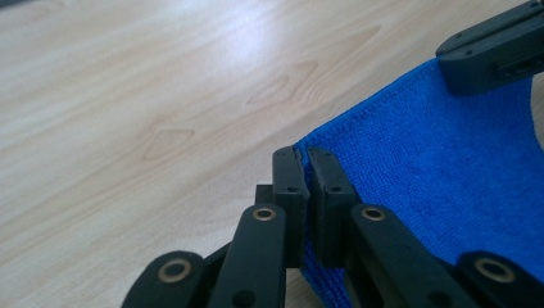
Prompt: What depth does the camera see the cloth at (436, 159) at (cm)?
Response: Around 14.5 centimeters

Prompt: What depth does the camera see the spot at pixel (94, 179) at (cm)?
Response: Around 14.5 centimeters

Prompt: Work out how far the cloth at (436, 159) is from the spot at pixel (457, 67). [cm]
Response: Around 4.7 centimeters

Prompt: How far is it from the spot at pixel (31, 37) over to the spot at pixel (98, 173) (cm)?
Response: Around 13.4 centimeters

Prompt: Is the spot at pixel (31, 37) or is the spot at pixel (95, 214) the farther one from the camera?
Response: The spot at pixel (31, 37)

